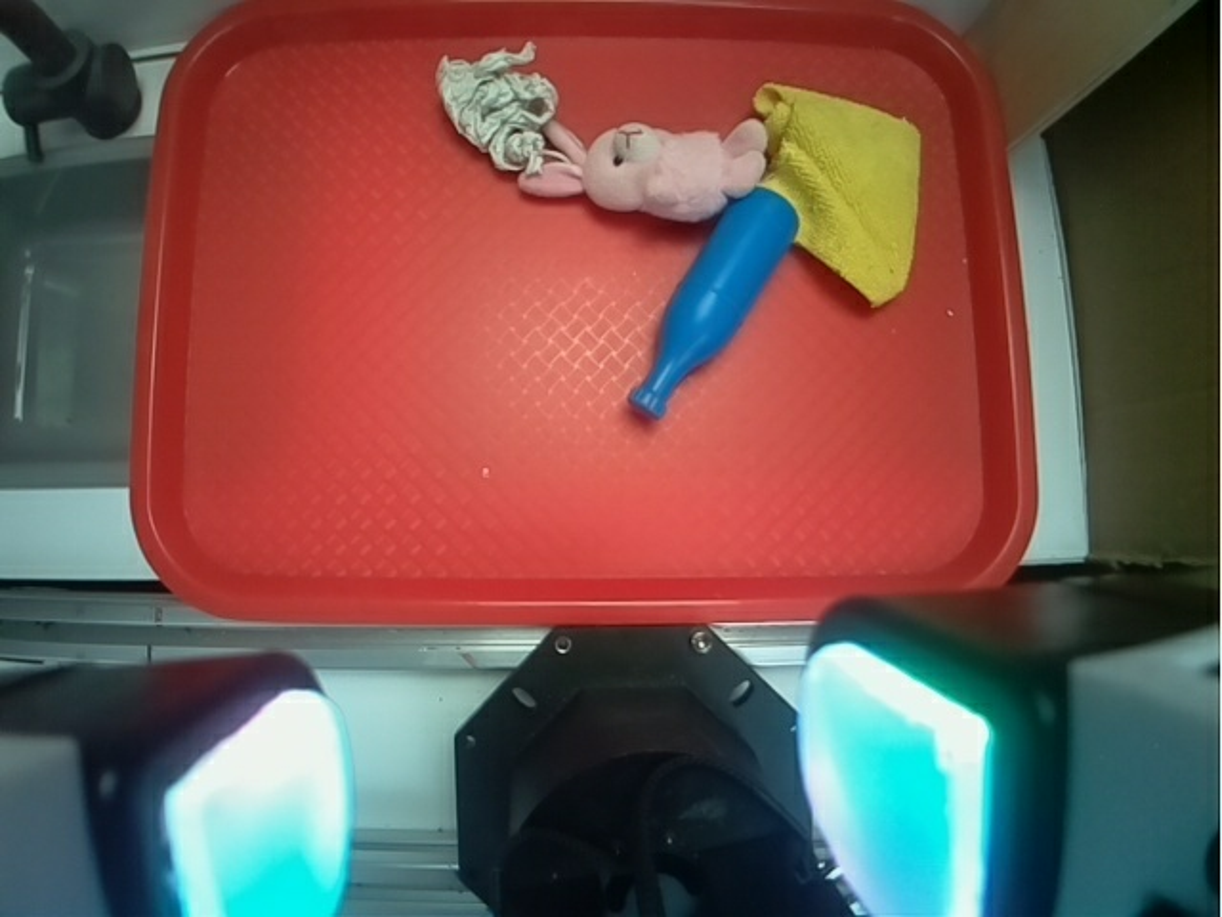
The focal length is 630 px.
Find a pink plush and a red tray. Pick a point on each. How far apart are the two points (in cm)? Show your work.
Pink plush: pixel (657, 169), depth ~ 25.7 cm
Red tray: pixel (380, 499), depth ~ 27.5 cm
Difference in the image plane ~ 18.2 cm
Depth difference = 27.5 - 25.7 = 1.8 cm
Total distance = sqrt(difference in the image plane**2 + depth difference**2) = sqrt(18.2**2 + 1.8**2) = 18.3 cm
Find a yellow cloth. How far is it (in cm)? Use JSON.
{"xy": [848, 180], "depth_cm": 26.8}
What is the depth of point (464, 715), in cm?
27.4
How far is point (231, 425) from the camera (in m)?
0.274
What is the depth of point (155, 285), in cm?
26.6
